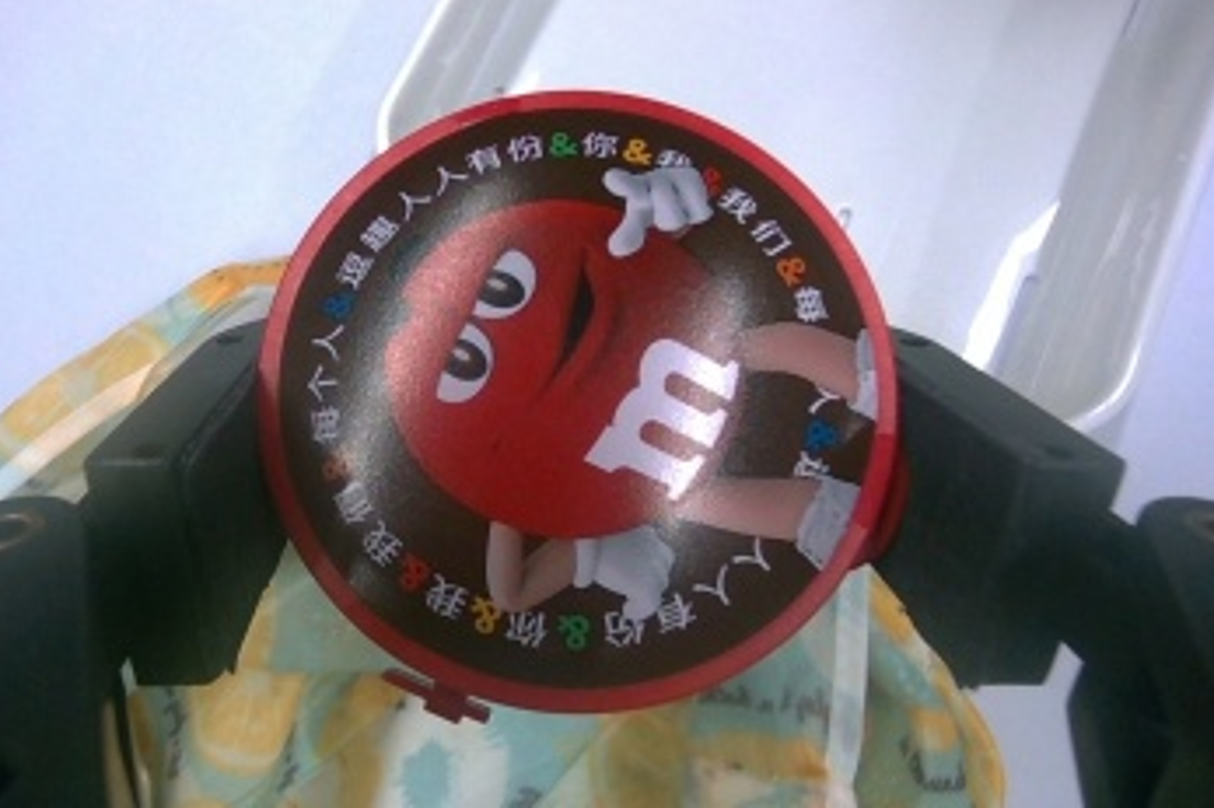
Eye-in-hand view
- Planning a pinch grasp: is the round red candy tin narrower than the 1 inch finger gap? Yes or no?
- no
- How far does the round red candy tin lie from the point of view of this shot? I need it in inches.
- 3.5 inches
- Taking depth into account, what's the distance between the cloth at (841, 725) and the round red candy tin at (579, 393)? I need it in inches.
- 4.9 inches
